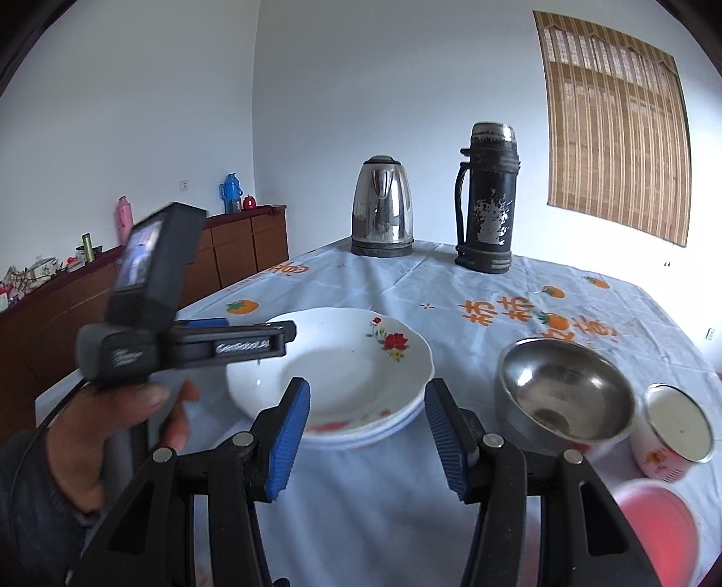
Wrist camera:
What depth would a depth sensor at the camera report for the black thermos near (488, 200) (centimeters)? 52 cm
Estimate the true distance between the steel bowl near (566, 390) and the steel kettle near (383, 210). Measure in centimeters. 56 cm
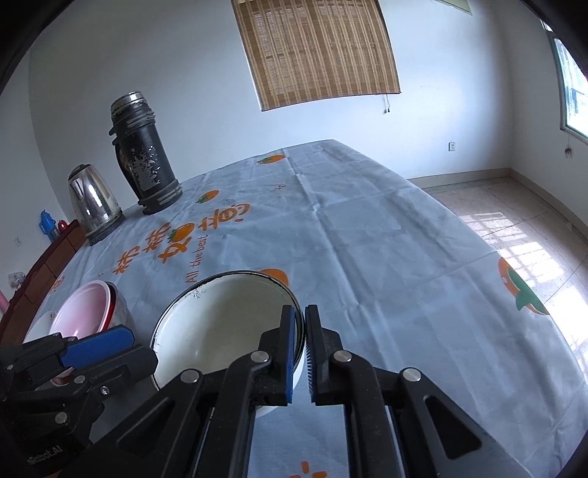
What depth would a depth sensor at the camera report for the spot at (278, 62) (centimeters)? 125 cm
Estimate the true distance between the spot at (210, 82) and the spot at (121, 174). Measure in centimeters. 116 cm
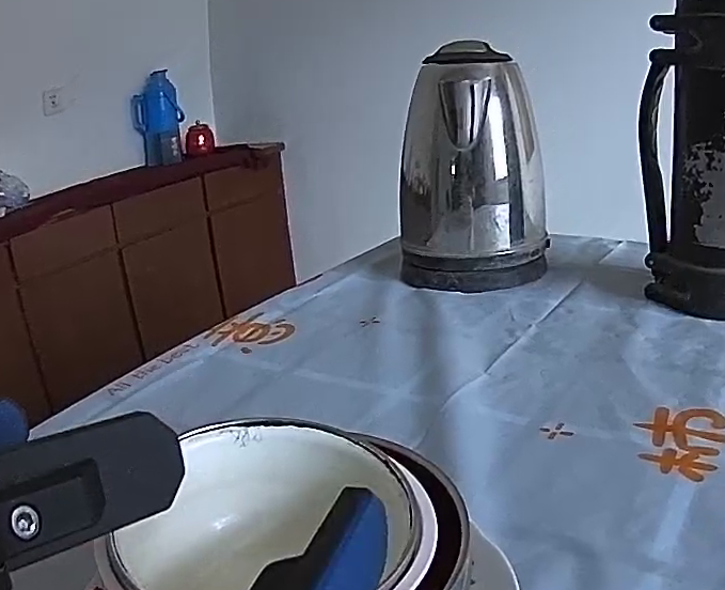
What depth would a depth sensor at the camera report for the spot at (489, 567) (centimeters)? 23 cm
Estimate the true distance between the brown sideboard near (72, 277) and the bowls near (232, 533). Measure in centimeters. 194 cm
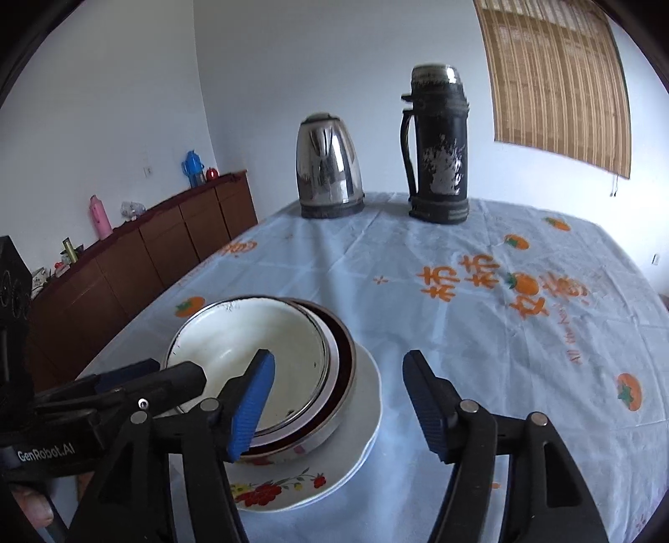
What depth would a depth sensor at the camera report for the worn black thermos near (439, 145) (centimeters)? 39 cm
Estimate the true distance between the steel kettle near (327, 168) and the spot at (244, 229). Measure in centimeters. 208 cm
